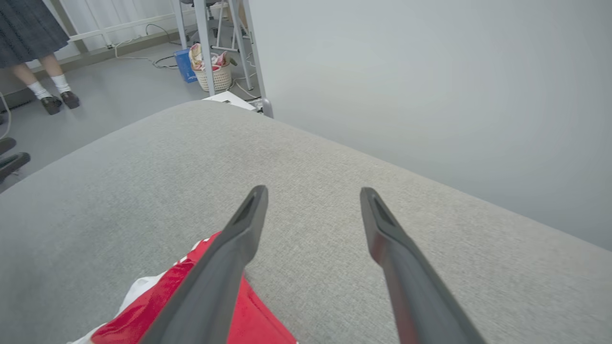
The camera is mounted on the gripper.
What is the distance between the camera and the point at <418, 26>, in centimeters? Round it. about 40 centimeters
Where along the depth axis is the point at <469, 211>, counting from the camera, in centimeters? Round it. about 31 centimeters
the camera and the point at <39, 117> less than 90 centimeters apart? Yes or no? no
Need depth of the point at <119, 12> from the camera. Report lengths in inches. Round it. about 84 inches
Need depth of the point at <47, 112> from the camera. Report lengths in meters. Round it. about 1.78 meters
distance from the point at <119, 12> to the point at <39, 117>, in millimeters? about 1190 millimeters
